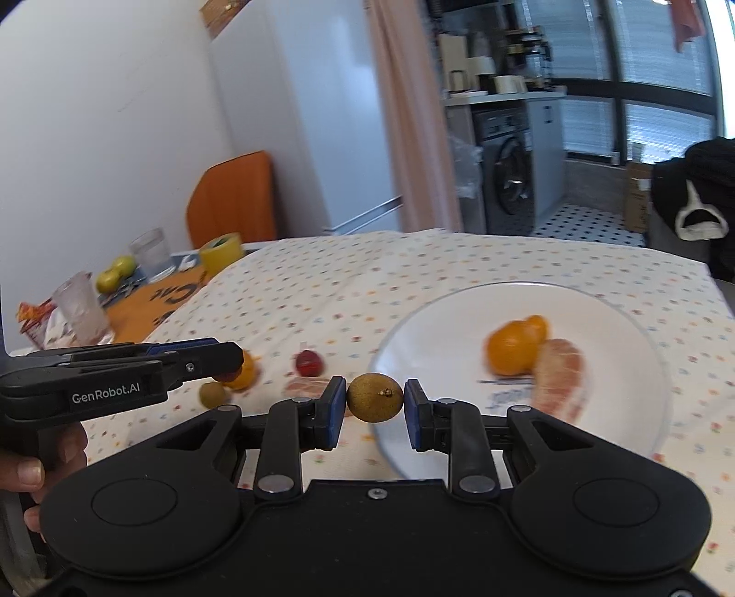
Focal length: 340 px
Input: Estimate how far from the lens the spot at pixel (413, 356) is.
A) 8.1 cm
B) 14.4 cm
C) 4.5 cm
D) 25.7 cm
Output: D) 25.7 cm
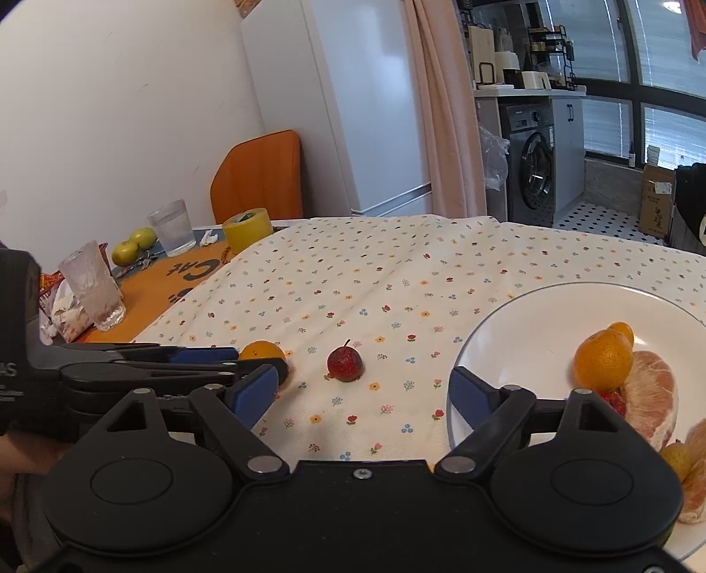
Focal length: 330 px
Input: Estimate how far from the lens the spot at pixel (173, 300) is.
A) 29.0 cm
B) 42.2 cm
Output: B) 42.2 cm
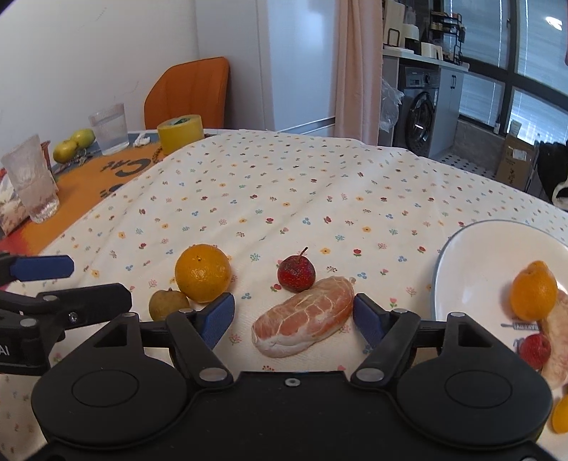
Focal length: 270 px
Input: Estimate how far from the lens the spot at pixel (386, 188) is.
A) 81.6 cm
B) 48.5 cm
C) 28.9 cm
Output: C) 28.9 cm
